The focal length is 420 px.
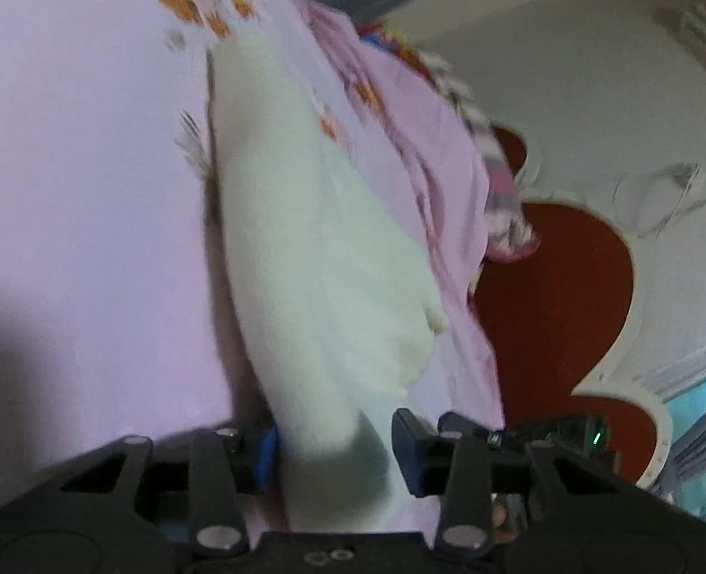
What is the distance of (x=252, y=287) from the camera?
13.3cm

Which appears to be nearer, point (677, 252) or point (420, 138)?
point (420, 138)

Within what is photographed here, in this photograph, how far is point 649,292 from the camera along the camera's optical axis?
1048mm

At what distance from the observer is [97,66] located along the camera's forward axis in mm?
94

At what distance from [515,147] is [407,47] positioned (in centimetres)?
60.4

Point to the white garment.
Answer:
[297,252]

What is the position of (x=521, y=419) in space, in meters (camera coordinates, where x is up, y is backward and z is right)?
(-0.375, -1.076, 0.488)

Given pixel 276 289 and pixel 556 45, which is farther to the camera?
pixel 556 45

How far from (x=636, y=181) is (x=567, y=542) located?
1536 millimetres

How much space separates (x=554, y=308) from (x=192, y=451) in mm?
1221

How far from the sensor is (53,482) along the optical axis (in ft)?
0.201

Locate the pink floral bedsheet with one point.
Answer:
(46, 191)

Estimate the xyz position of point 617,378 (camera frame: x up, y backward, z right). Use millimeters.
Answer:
(-254, -1011, 780)

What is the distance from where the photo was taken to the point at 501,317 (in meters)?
1.186

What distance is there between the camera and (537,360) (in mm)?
1104

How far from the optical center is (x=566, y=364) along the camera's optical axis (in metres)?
1.066

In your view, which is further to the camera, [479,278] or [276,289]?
[479,278]

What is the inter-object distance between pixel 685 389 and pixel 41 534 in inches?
53.83

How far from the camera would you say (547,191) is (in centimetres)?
126.2
